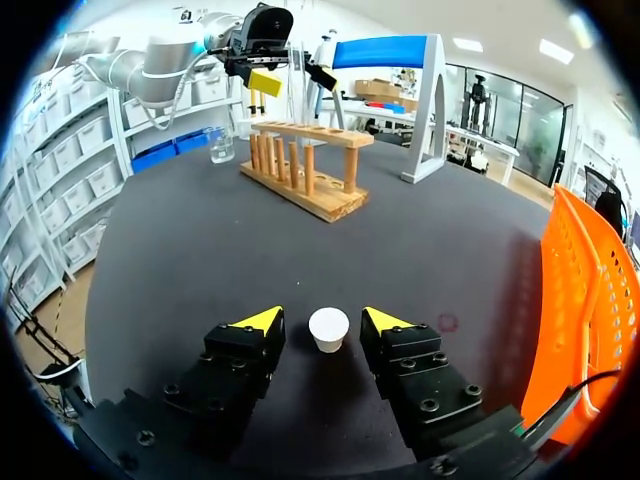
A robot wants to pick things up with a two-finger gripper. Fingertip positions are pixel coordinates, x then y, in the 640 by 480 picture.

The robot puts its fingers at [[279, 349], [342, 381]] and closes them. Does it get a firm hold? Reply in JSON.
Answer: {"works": false, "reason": "slips"}

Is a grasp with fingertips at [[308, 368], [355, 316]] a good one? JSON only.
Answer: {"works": true}

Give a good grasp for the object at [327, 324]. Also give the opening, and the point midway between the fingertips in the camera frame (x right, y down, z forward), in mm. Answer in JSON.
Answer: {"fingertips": [[293, 337], [363, 337]], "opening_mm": 43, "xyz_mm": [2, 64, 117]}

